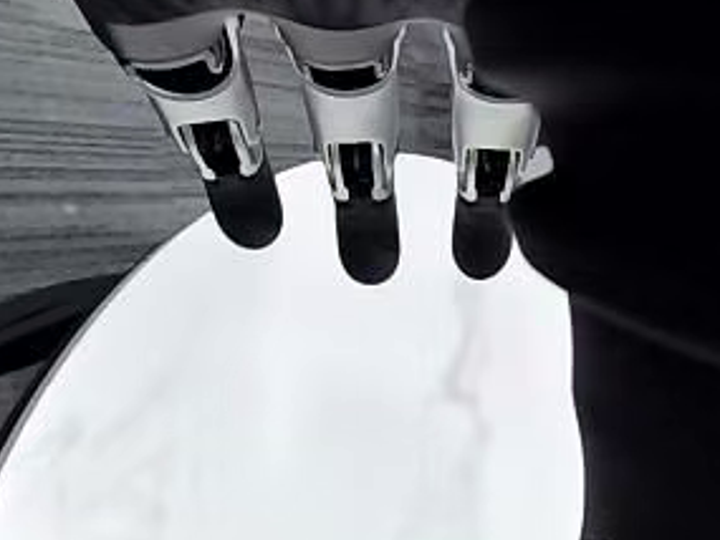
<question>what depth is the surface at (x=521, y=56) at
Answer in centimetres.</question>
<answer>6.4 centimetres</answer>
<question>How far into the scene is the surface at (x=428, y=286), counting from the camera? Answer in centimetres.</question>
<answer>47.2 centimetres</answer>
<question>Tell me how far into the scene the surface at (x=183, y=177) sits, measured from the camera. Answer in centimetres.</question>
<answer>86.5 centimetres</answer>
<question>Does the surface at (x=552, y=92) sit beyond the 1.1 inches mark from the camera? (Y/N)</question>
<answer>Y</answer>
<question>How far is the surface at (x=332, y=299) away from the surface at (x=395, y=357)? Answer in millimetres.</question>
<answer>54 millimetres</answer>
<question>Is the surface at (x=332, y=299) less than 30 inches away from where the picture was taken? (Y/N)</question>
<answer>Y</answer>
